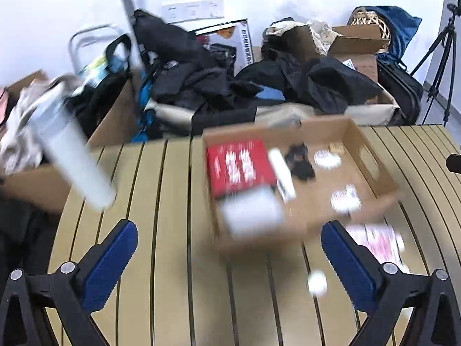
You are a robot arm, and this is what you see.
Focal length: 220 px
Input: In the picture, would the red box at pixel (x=238, y=167) be moved right or left to get to the shallow cardboard box at pixel (x=362, y=168)?
Output: right
Input: Would the robot find the red box at pixel (x=238, y=167) too wide for its fingers, which open to 15 cm? True or false?
Output: False.
